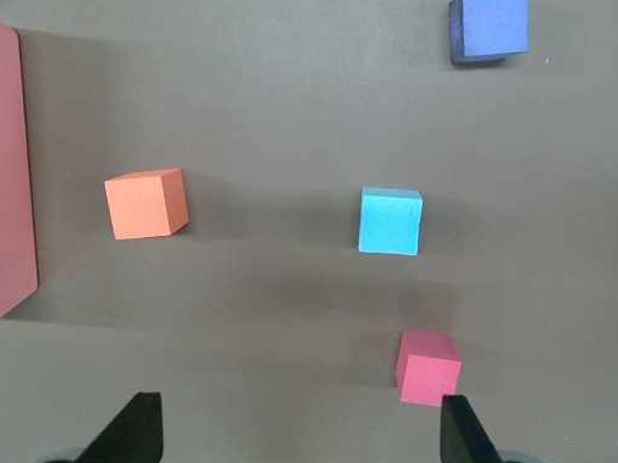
Q: Depth estimate for the point at x=205, y=66, please. Report lengths in centimetres.
A: 50.6 cm
Q: camera to the point at x=599, y=125 longer than camera to the point at x=166, y=346?
A: no
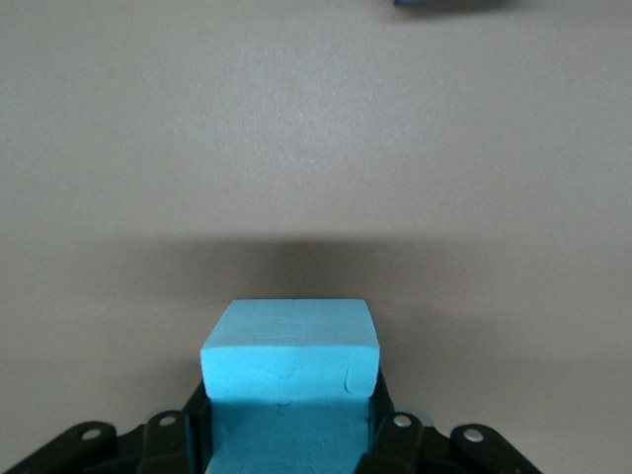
Q: Depth estimate for the point at x=597, y=102, please. Report lengths in centimetres.
A: 17.4 cm
Q: camera to the point at x=465, y=37 longer than camera to the point at x=580, y=442?
A: no
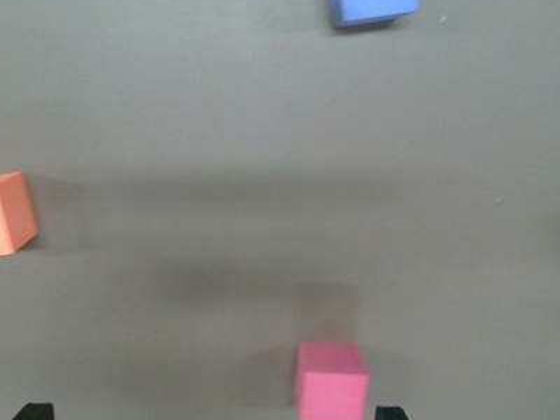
Q: Depth estimate for the point at x=496, y=139, please. Report lengths in centimetres.
A: 51.9 cm
